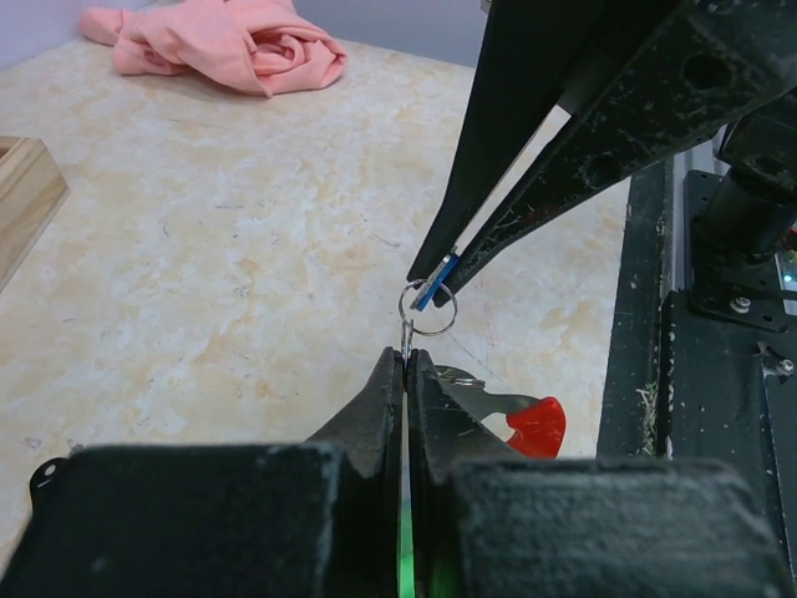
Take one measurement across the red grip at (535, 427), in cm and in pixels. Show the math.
Real size ≈ 1.8 cm
Opposite edges: (514, 429), (565, 426)
Apparent size = √((565 - 514)² + (429 - 426)²) = 51 px
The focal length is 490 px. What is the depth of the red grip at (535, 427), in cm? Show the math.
Depth = focal length · real size / apparent size = 490 · 1.8 / 51 = 17.3 cm
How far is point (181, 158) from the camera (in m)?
0.466
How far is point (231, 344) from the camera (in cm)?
33.2
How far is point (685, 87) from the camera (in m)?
0.082
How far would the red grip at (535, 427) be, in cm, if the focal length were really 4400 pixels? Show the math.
Depth = focal length · real size / apparent size = 4400 · 1.8 / 51 = 155.3 cm
